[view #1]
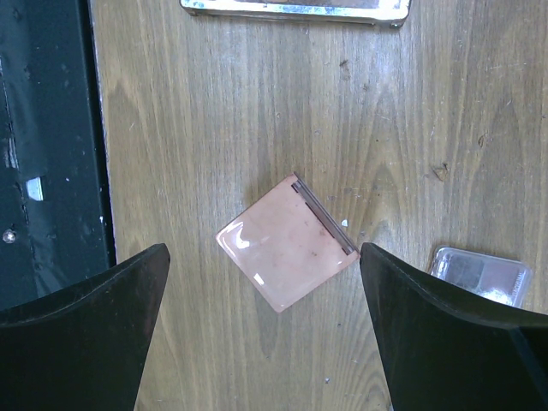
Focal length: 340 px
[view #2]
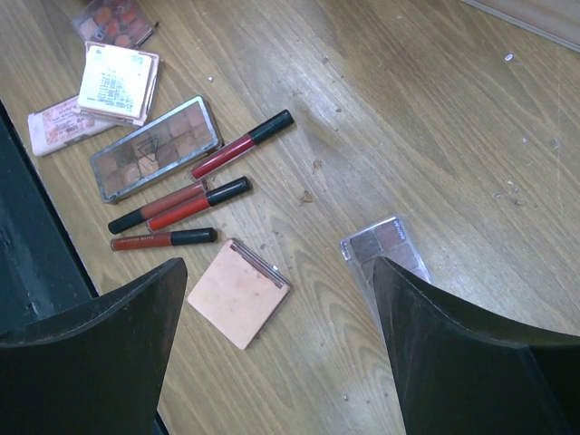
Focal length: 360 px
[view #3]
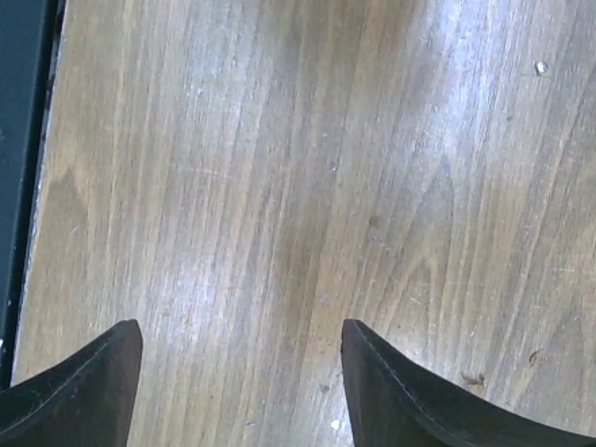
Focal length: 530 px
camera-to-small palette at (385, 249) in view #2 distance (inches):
11
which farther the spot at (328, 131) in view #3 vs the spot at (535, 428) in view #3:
spot at (328, 131) in view #3
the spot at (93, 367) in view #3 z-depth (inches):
4
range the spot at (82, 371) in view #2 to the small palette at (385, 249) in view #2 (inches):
9
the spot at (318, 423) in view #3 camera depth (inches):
10
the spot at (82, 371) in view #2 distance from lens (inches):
3
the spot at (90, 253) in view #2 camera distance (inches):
14
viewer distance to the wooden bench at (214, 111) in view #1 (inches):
8
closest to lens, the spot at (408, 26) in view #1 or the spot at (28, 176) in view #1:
spot at (408, 26) in view #1
